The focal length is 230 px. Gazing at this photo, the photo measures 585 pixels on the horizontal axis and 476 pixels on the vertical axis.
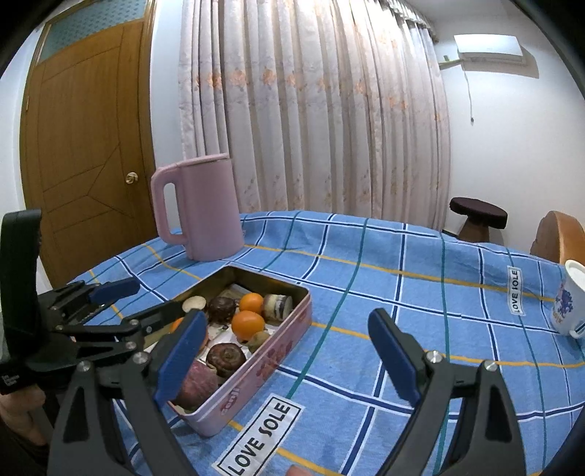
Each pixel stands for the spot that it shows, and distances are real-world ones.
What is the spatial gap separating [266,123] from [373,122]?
0.754 metres

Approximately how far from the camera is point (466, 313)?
0.762 feet

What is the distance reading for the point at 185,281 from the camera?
379 mm

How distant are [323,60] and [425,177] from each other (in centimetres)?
137.1

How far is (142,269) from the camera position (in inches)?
16.18

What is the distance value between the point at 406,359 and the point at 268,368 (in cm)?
15.9

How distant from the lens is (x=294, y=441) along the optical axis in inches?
5.32

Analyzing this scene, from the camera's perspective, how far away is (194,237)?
437 millimetres

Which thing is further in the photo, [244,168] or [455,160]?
[455,160]

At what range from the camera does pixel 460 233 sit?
1.615 m

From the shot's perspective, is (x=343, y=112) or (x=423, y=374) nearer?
(x=423, y=374)

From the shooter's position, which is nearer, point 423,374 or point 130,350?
point 423,374

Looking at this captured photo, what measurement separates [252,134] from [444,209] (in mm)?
2149

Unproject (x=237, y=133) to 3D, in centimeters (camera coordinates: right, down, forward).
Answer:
(-22.8, -56.0, 95.1)

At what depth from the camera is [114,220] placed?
83.7 centimetres

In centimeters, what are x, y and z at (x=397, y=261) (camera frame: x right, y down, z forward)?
(19.3, 1.9, 35.3)

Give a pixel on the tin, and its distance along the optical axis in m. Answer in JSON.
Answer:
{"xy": [255, 370], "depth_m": 0.179}

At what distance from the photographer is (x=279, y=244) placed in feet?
1.566
